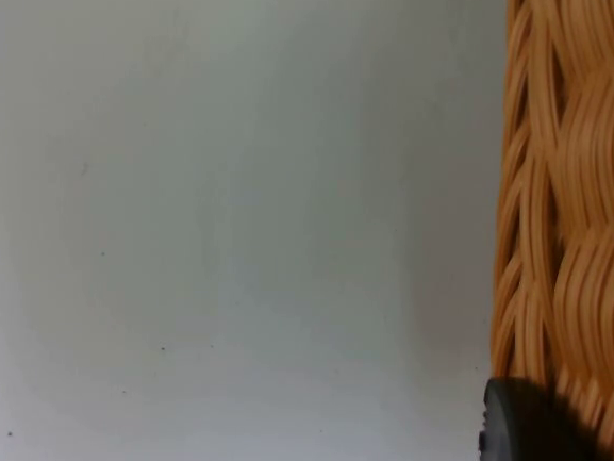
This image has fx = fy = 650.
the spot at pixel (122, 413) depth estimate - 231mm
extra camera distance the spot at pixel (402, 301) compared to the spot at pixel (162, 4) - 42mm
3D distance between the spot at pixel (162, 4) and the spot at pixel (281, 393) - 153mm
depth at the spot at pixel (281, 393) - 257mm
